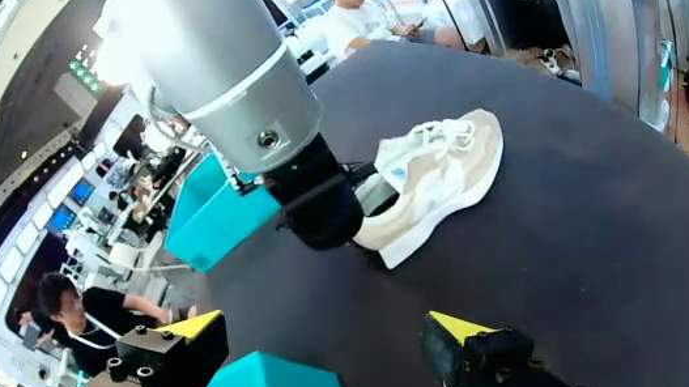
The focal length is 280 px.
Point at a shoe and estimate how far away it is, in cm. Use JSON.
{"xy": [439, 171], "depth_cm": 32.3}
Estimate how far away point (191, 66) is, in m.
0.14
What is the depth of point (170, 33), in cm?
11.6
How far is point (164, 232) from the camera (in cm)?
259.9
